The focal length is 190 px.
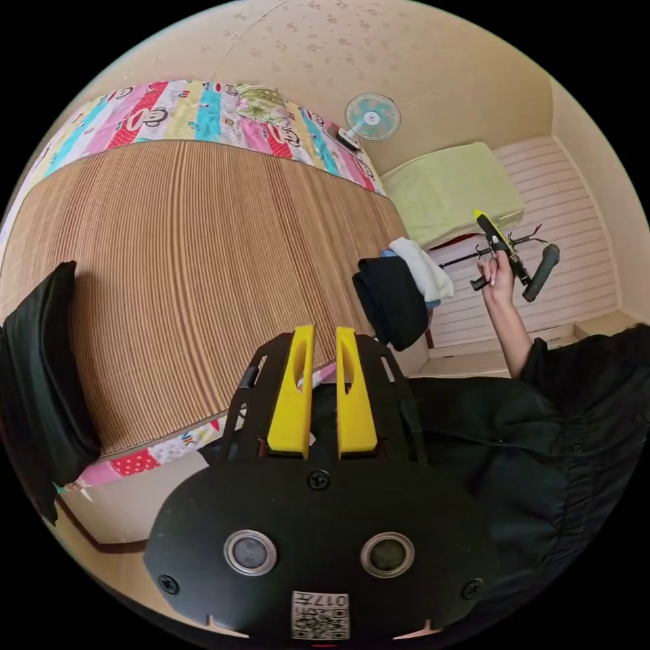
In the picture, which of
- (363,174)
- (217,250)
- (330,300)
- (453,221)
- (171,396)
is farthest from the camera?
(453,221)

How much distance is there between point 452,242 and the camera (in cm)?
166.5

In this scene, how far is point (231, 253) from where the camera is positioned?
0.395 metres

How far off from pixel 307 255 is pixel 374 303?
272mm

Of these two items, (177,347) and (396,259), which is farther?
(396,259)

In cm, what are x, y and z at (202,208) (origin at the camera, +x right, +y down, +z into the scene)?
(-31.8, -30.4, 35.3)

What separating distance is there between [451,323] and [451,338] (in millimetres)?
228

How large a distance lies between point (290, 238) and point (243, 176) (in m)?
0.264

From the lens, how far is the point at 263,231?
1.505ft

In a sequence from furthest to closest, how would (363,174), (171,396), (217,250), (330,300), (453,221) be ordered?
(453,221) > (363,174) > (330,300) > (217,250) > (171,396)

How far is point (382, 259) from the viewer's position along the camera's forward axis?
62.7 cm

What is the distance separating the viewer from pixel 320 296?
0.543m

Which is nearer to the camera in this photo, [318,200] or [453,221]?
[318,200]

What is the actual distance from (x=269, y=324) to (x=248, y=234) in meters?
0.243

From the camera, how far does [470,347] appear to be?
212.4 centimetres

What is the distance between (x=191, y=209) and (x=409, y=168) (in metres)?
2.082

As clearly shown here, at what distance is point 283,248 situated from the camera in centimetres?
48.9

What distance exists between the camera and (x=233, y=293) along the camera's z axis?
1.277ft

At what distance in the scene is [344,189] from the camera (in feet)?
2.425

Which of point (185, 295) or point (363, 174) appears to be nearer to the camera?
point (185, 295)

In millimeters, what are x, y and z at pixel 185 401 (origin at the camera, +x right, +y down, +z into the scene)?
(-276, 136, 286)

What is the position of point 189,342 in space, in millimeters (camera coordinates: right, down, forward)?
(-274, 25, 313)

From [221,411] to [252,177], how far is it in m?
0.654
